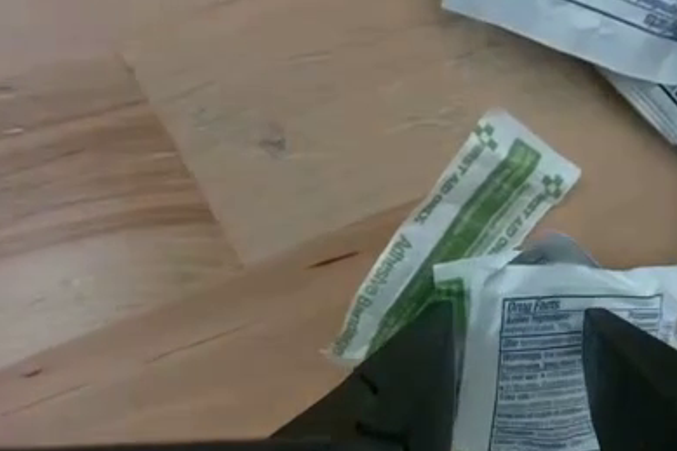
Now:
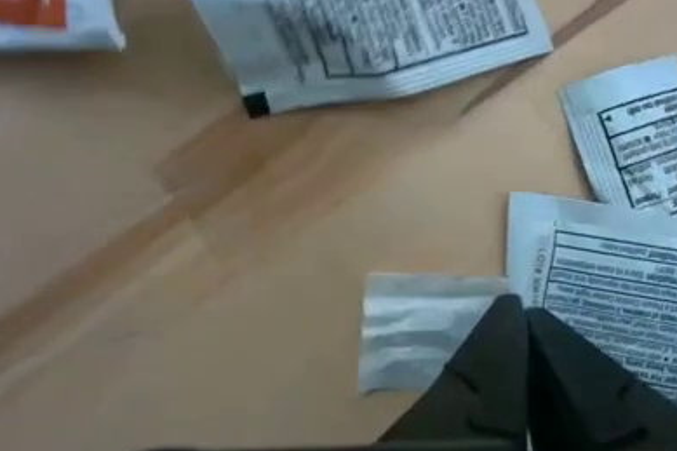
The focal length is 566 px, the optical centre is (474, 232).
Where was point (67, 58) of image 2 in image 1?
out of view
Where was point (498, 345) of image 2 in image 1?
on the gripper
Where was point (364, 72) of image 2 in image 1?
out of view
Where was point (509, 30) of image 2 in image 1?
out of view
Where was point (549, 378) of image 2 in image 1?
on the gripper
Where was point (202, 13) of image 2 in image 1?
out of view
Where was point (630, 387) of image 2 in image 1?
on the gripper
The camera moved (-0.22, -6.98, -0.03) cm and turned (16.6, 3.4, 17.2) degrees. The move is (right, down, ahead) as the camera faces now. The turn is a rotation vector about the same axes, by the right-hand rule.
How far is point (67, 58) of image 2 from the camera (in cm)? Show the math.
In image 1: out of view, so can't triangulate
Depth ≈ 8.9 cm
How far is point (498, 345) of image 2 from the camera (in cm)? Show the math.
In image 1: it moves with the camera, so can't triangulate
Depth ≈ 8.7 cm
